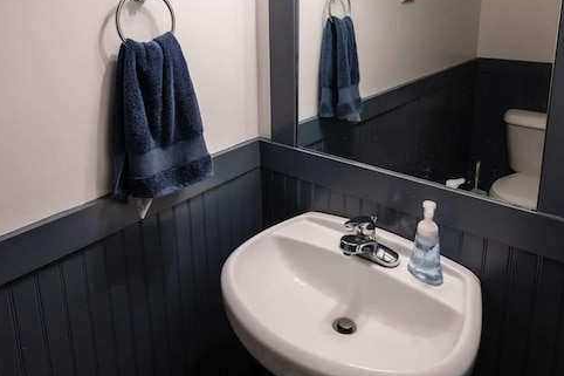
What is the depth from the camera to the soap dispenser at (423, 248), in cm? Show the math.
Edge pixels: (424, 201), (431, 285)
Real size across the view: about 19.0 cm
Size in the image = sqrt((431 - 424)^2 + (285 - 201)^2) = 84 px
Focal length: about 470 px
Distance = focal length * real size / size in the image = 470 * 19.0 / 84 = 106.3 cm
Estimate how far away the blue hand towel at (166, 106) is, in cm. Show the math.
Edge pixels: (131, 38), (157, 198)
Real size across the view: about 36.5 cm
Size in the image = sqrt((157 - 131)^2 + (198 - 38)^2) = 162 px
Distance = focal length * real size / size in the image = 470 * 36.5 / 162 = 105.9 cm
